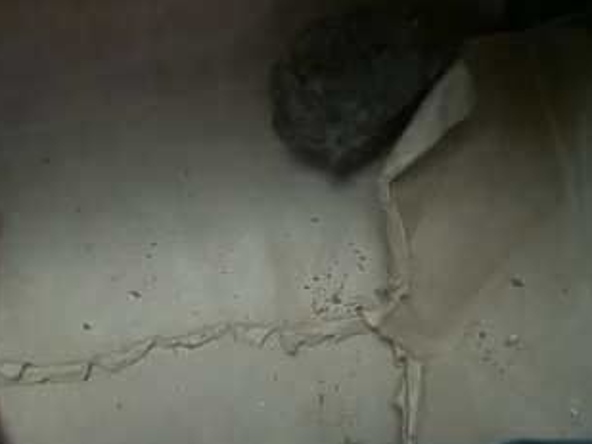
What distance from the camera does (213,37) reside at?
0.545 feet

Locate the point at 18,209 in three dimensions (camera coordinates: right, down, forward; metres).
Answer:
(-0.071, -0.004, 0.156)

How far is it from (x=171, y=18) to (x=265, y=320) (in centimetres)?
7.9

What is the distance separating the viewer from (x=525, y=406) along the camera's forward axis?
0.544 ft

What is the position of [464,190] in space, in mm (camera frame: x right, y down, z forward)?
(43, -8, 171)

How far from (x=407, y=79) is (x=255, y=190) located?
0.048 metres

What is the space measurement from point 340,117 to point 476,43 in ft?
0.132

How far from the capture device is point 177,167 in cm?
16.6

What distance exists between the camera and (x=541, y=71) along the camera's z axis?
0.173 m

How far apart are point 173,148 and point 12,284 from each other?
0.055 meters

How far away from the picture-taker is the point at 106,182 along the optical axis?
0.162 meters

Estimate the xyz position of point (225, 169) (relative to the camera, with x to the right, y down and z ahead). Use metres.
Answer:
(-0.018, -0.014, 0.167)

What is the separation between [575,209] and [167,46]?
0.370 ft

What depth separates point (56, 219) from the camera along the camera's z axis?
157 millimetres

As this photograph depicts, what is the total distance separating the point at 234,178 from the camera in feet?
0.549

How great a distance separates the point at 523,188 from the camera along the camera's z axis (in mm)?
171

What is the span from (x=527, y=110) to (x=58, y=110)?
122 mm

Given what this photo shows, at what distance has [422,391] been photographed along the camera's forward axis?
0.535 feet
